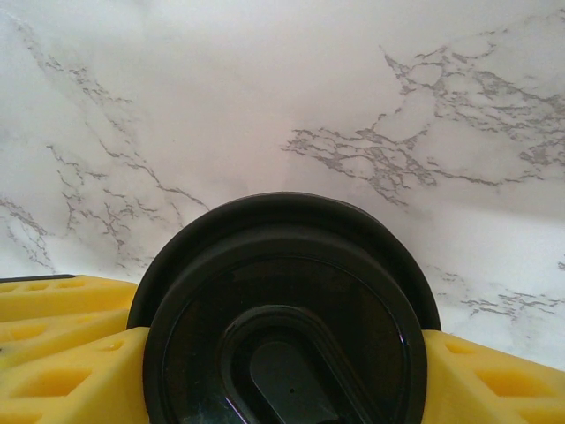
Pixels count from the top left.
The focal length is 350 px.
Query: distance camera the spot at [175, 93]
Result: 179 millimetres
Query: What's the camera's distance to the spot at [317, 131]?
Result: 155 millimetres
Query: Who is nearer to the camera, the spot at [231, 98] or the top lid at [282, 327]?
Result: the top lid at [282, 327]
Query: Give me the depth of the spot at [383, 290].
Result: 82 millimetres
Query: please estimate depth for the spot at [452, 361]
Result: 72 millimetres
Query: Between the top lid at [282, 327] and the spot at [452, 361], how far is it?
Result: 37 millimetres
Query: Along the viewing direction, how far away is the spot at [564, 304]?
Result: 127 millimetres
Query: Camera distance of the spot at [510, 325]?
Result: 133 millimetres
